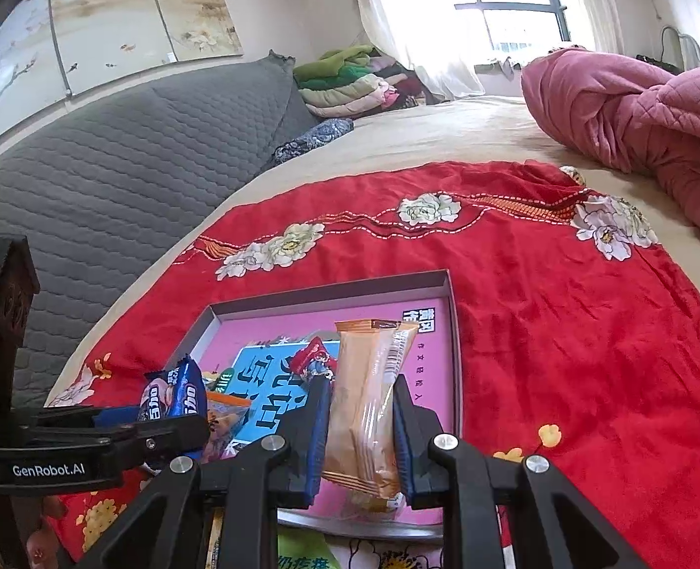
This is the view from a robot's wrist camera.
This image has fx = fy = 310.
Length of the straight line joining the spot at pixel [422, 424] and the spot at pixel [570, 355] in centimeters? Just the number. -> 17.8
How far away from the viewer does the spot at pixel [208, 479] sit in centimeters? Just the number. -> 6.1
Camera-to-spot at pixel [242, 60] range in centimeters? Just the number. -> 138.9
Of the spot at pixel [570, 355] and the spot at pixel [422, 424], is the latter farther from the camera? Return a boolean. -> False
How far away does the spot at pixel [368, 152] sit from the point where this was shot in centimeters? Just the number. -> 85.8
At what distance from the camera does the spot at pixel [519, 418] appear in centimeters? Just the number. -> 16.7
